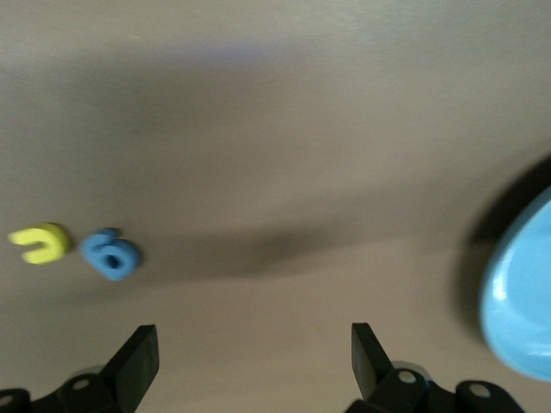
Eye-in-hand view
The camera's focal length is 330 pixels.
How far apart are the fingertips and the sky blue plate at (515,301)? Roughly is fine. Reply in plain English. Estimated at 0.19 metres.
